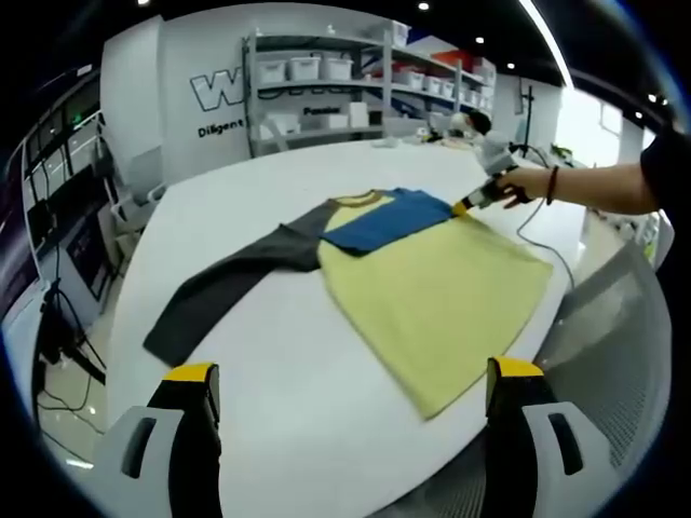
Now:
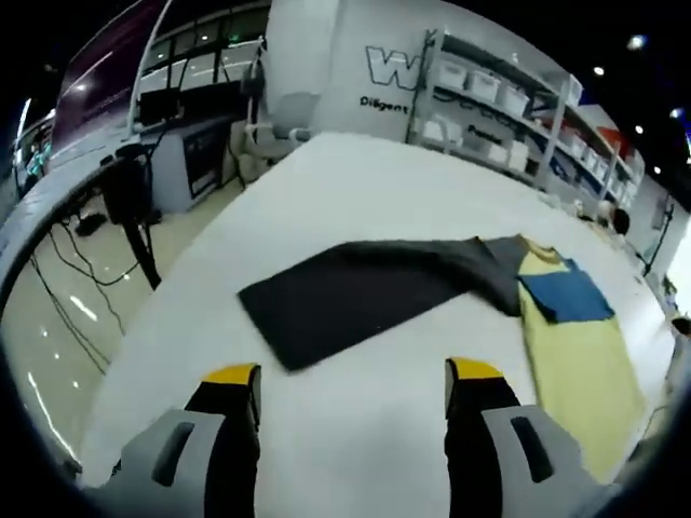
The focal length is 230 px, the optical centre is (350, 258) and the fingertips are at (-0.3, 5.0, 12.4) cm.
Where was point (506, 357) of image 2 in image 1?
[315, 306]
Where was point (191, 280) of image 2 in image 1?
[120, 352]
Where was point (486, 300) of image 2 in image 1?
[289, 270]
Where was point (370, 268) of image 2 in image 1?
[201, 290]
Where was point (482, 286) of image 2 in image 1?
[282, 262]
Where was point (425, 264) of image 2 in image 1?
[233, 269]
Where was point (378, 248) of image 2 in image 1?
[199, 275]
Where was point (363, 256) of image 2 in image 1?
[191, 286]
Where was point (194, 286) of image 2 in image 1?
[123, 355]
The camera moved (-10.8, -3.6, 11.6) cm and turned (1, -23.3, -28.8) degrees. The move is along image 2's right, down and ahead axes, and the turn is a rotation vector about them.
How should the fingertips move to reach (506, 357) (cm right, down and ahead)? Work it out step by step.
Same point in image 1: (315, 306)
Lens distortion: too large to triangulate
Depth by eye ≈ 16.2 cm
Right of the camera ≈ 14.5 cm
Down from the camera ≈ 9.2 cm
From the fingertips = (right, down, depth) − fingertips = (14.5, 9.2, 16.2) − (-0.3, 5.0, 12.4) = (14.8, 4.2, 3.8) cm
Between the fingers? no
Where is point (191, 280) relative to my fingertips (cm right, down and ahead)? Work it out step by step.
Same point in image 1: (120, 352)
Lens distortion: too large to triangulate
Depth by eye ≈ 18.4 cm
Right of the camera ≈ -15.5 cm
Down from the camera ≈ 2.1 cm
From the fingertips = (right, down, depth) − fingertips = (-15.5, 2.1, 18.4) − (-0.3, 5.0, 12.4) = (-15.2, -2.9, 6.0) cm
Between the fingers? no
